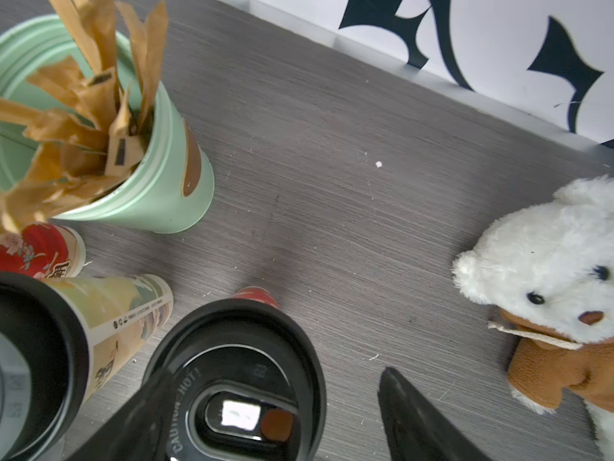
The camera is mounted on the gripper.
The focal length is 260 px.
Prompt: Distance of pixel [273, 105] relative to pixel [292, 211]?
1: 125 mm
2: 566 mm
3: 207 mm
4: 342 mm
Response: 1

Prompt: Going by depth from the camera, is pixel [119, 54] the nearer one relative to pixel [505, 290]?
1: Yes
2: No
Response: 1

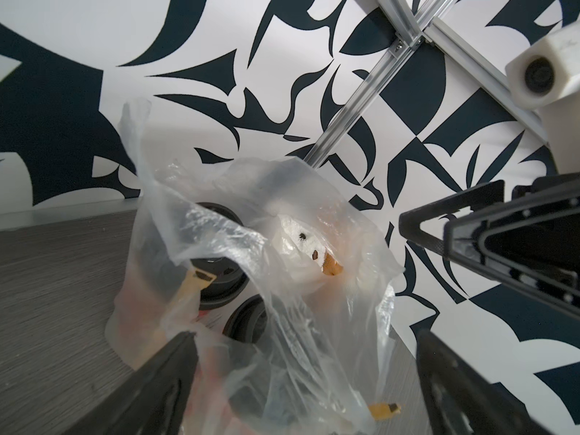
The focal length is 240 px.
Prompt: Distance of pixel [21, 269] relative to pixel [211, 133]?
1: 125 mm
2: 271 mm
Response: 2

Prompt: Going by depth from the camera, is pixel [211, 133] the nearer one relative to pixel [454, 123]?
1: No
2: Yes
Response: 2

